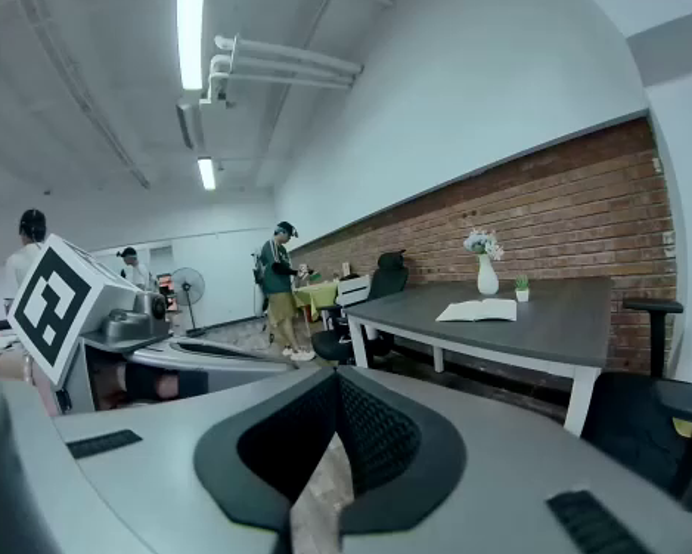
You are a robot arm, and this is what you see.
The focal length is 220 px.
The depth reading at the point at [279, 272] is 2.4 m.
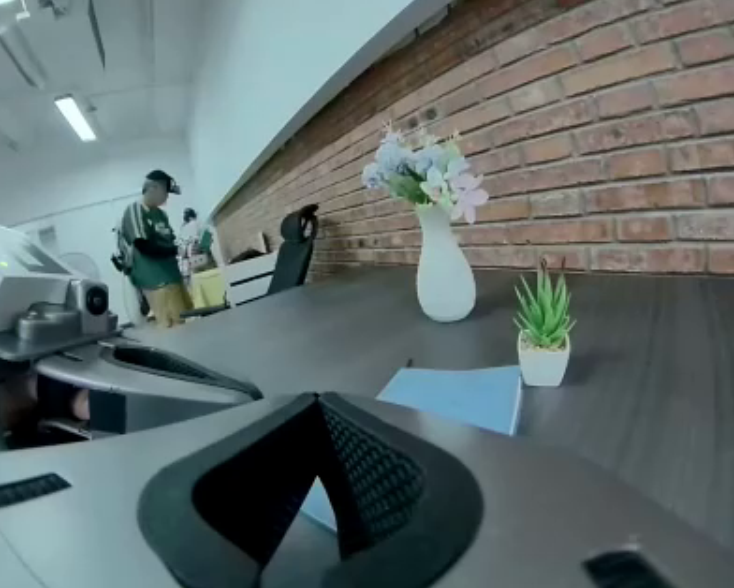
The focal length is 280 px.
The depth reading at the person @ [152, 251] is 1.7 m.
